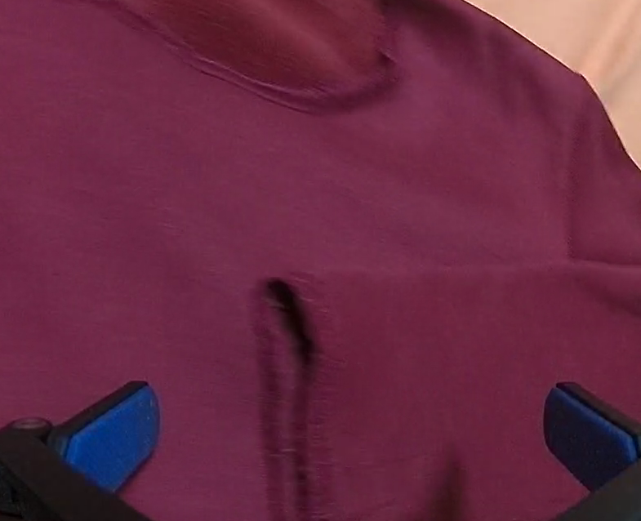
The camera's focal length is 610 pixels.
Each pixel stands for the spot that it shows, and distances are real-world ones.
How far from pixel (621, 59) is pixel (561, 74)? About 10.4cm.
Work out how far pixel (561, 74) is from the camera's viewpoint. About 28.9cm.
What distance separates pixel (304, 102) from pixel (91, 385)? About 13.1cm.
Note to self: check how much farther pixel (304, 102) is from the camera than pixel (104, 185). About 4.5cm.
